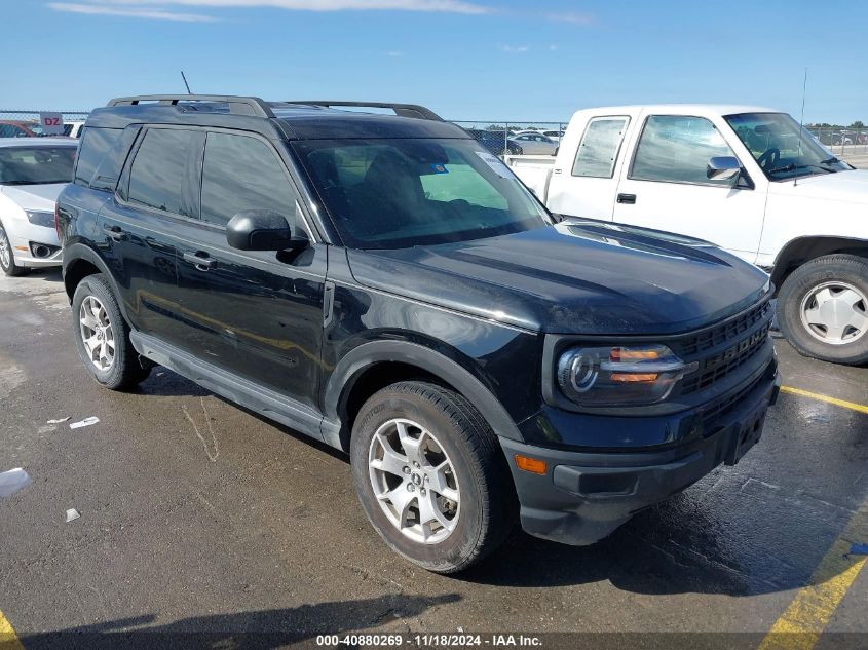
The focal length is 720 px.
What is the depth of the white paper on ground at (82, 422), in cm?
468.0
